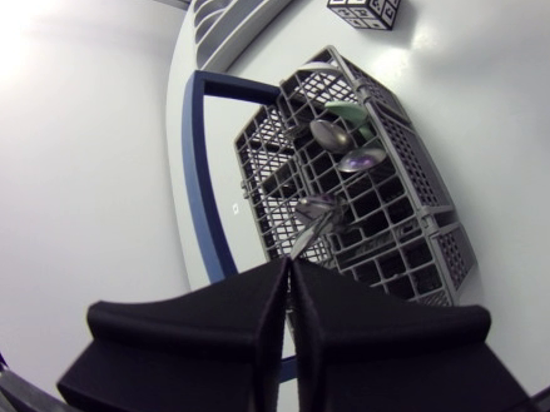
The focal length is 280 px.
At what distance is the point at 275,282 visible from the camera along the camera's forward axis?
0.075m

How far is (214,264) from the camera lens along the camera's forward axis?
0.138 meters

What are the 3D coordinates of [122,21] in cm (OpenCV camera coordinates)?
(-61.7, -70.9, 82.6)

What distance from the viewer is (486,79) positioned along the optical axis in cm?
20.0

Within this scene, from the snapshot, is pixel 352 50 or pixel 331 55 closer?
pixel 331 55

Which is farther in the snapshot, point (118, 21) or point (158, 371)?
point (118, 21)

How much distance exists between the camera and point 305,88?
226mm

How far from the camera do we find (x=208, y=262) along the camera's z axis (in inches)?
5.58

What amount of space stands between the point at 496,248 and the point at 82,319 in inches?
27.57

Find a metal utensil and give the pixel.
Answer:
[316, 213]

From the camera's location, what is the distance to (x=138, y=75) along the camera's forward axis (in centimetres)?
80.9

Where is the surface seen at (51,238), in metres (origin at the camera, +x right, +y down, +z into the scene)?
(-0.498, 0.081, 0.488)

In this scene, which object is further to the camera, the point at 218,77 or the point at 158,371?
the point at 218,77

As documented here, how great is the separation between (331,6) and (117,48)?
0.873m

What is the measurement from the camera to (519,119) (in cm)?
18.0

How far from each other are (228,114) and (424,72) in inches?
14.71

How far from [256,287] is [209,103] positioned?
58.8 cm

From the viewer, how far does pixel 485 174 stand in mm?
211
